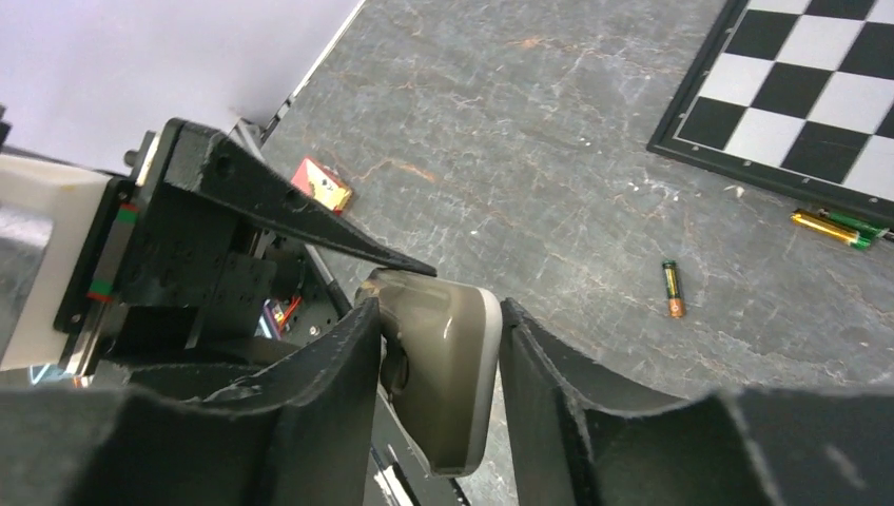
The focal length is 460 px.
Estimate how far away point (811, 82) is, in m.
0.304
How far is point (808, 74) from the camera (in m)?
0.306
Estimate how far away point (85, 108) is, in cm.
59.1
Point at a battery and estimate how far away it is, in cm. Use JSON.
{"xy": [672, 279], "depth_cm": 33.6}
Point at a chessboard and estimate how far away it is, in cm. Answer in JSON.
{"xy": [777, 120], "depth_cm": 31.0}
